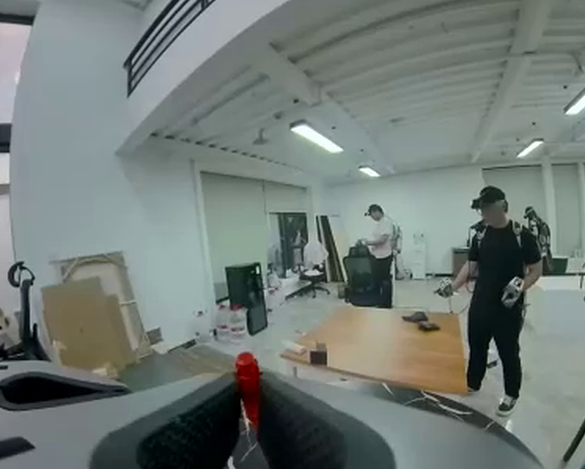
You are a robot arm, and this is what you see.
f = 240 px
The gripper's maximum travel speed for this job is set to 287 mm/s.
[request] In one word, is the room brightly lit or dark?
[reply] Bright.
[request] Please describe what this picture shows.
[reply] A wide-angle view from a gripper holding a red object shows a white-walled workshop in which people wearing caps and equipment stand near a wooden table.
[request] Tell me the distance from the viewpoint to the spot at column 299, row 258. In feet, please.
[reply] 18.5
[request] Please compare the spot at column 456, row 202 and the spot at column 139, row 246 and say which is nearer to the camera.
[reply] spot at column 139, row 246
[request] Which one is closer to the lens, the wooden table seen at column 409, row 347 or the spot at column 417, row 77, in this image?
[reply] wooden table seen at column 409, row 347
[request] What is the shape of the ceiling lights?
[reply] Long and rectangular.
[request] Which is nearest the camera out of the spot at column 321, row 87 and the spot at column 386, row 155?
[reply] spot at column 321, row 87
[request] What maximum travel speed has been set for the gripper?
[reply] The maximum travel speed is set to 287 mm/s.
